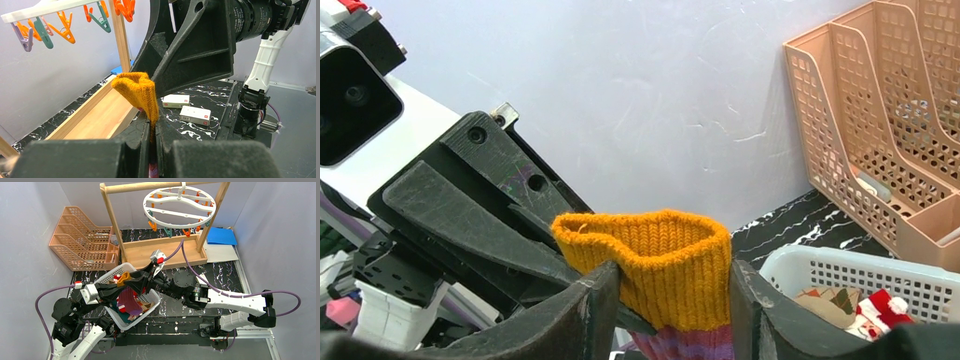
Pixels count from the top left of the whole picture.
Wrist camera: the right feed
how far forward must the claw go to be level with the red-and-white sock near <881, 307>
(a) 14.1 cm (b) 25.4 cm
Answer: a
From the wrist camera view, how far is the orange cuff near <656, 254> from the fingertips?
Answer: 0.8 cm
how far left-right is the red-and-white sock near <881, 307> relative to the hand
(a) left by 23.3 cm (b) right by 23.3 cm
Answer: b
